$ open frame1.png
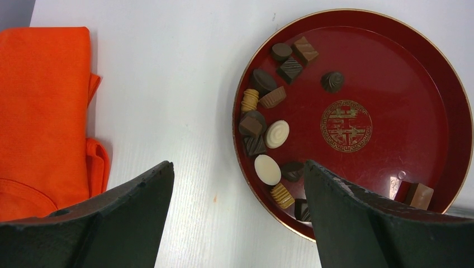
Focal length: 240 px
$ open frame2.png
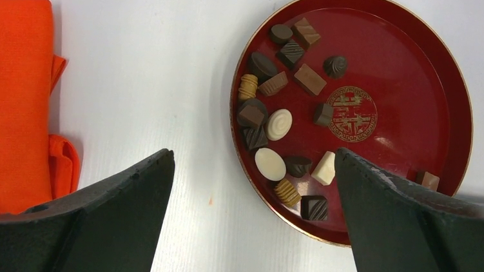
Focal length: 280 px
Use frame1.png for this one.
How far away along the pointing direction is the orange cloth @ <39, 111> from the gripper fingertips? 12.8 cm
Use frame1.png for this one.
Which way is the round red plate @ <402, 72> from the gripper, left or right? Right
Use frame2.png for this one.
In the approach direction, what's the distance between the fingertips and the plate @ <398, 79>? 18.7 cm
